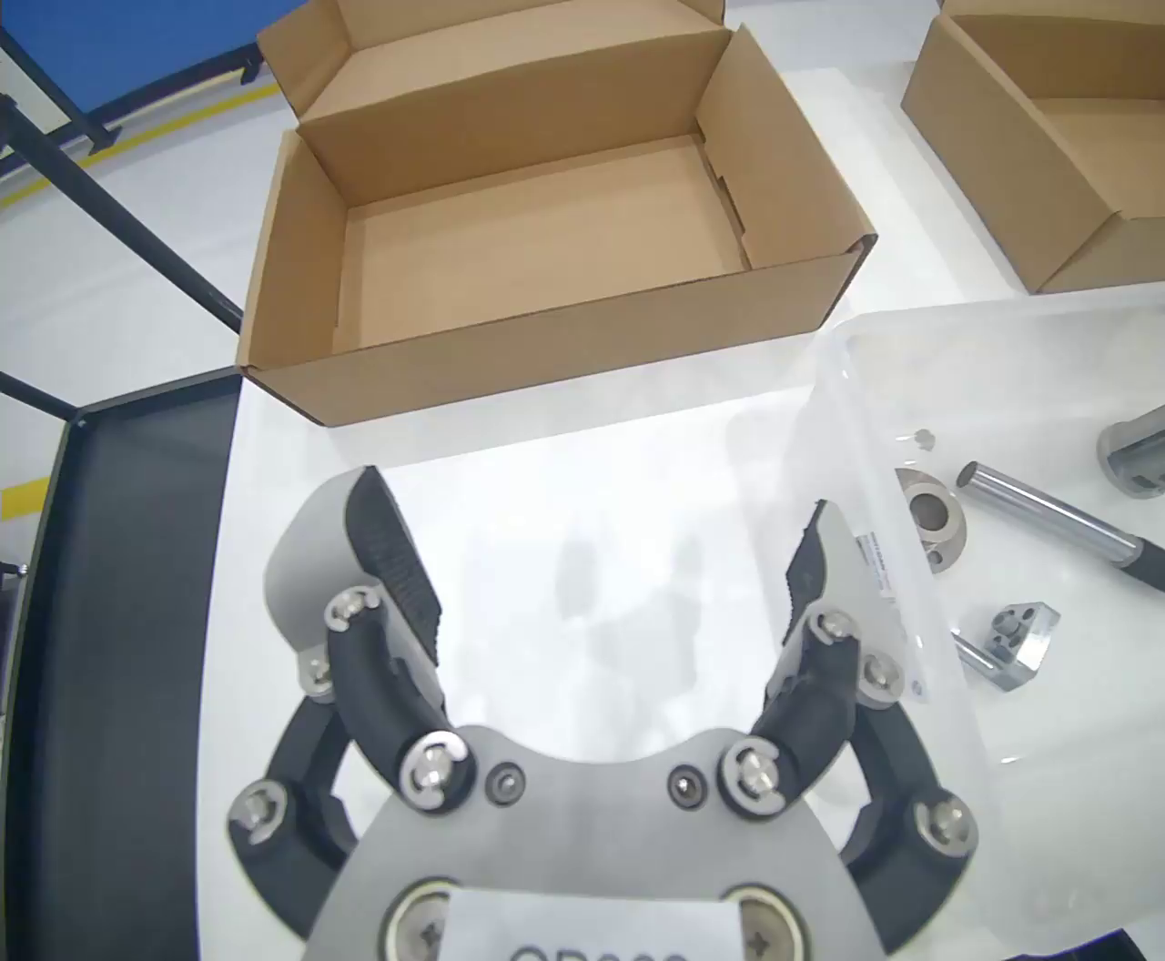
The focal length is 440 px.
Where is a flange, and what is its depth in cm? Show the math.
Pixel: (933, 522)
Opposite edges: (922, 471), (954, 561)
Span in the image = √((954 - 922)² + (561 - 471)²) = 96 px
Actual span ≈ 4.7 cm
Distance = focal length × actual span / span in the image = 440 × 4.7 / 96 = 21.5 cm
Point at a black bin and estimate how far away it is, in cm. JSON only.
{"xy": [110, 591], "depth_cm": 39.9}
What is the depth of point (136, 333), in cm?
85.2
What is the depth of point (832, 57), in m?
1.057
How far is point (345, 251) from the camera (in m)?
0.324
